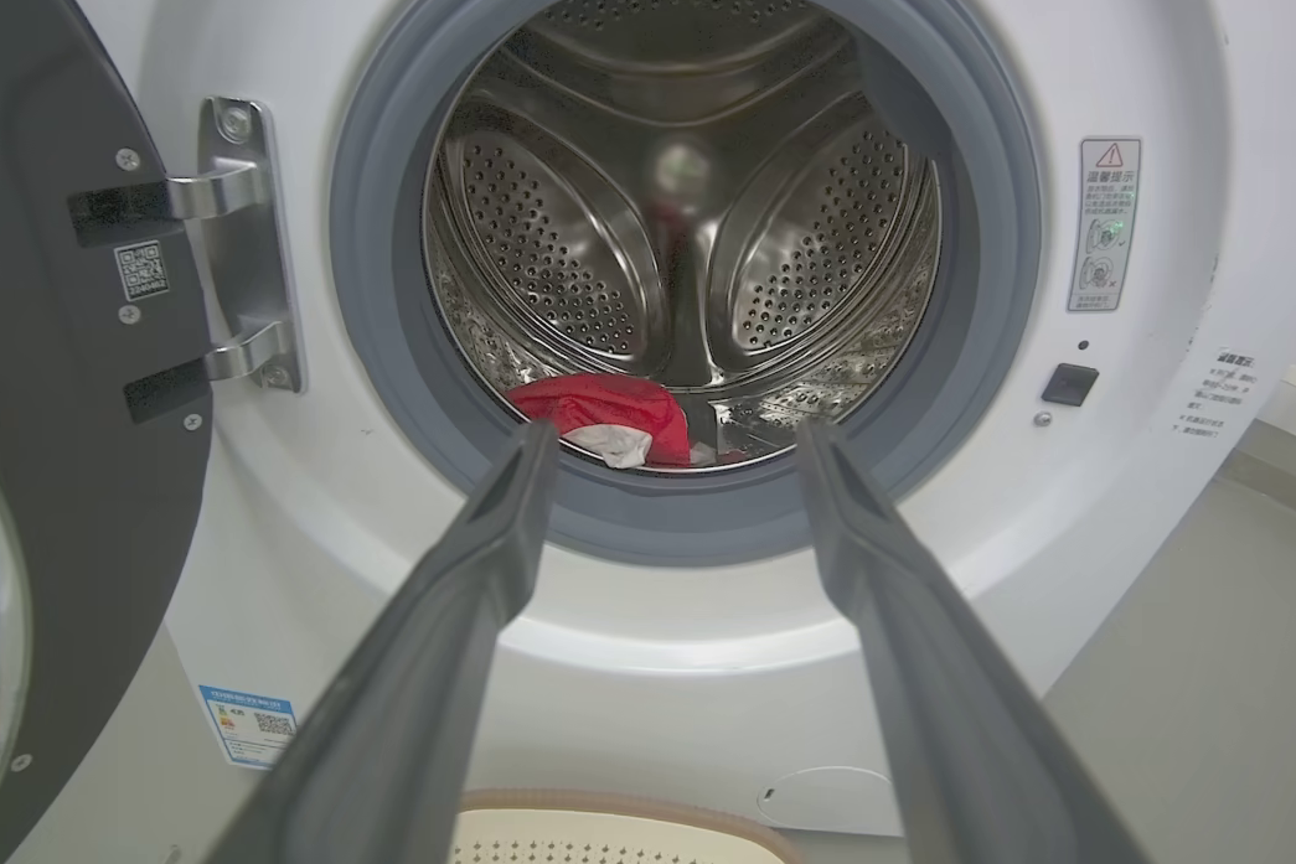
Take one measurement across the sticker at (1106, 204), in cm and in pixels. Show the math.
Physical span ≈ 8.2 cm
Opposite edges: (1097, 310), (1112, 138)
Span in the image = √((1112 − 1097)² + (310 − 138)²) = 173 px
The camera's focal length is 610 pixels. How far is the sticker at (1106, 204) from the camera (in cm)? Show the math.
Distance from the camera = focal length × physical span / span in the image = 610 × 8.2 / 173 = 28.9 cm
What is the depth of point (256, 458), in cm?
33.8
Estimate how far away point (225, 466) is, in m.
0.335
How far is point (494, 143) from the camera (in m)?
0.639
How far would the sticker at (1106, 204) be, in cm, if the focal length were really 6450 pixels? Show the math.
Distance from the camera = focal length × physical span / span in the image = 6450 × 8.2 / 173 = 305.7 cm
